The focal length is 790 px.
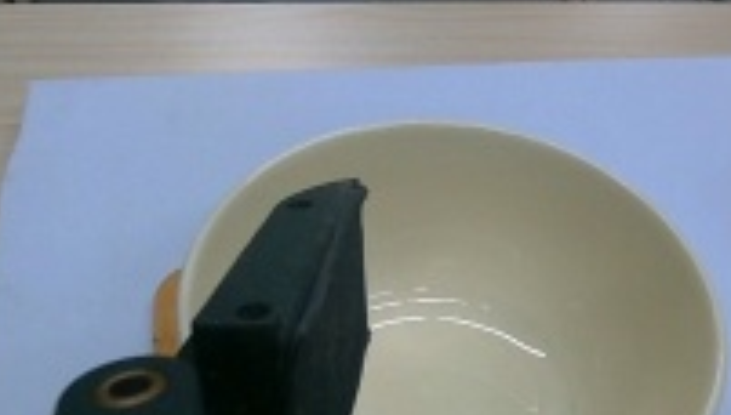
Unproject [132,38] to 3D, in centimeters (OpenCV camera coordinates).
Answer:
(-11.2, -8.4, 40.9)

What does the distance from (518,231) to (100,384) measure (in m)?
0.17

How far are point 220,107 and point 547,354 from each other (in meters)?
0.18

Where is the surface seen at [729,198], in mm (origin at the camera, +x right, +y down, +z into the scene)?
(151, -4, 309)

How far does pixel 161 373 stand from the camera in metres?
0.07

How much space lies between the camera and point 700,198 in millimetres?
308

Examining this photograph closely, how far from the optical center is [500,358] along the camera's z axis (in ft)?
0.75

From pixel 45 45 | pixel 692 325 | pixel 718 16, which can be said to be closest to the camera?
pixel 692 325

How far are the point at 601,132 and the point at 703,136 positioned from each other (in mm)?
49

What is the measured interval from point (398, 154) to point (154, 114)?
0.15 m

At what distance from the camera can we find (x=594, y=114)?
1.139ft

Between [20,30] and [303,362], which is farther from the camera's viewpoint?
[20,30]

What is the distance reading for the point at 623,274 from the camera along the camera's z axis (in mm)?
207

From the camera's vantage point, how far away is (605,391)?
20.7 cm

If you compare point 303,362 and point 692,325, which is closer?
point 303,362

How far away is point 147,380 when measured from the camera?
0.236ft

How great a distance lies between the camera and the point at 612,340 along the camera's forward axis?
0.21 metres
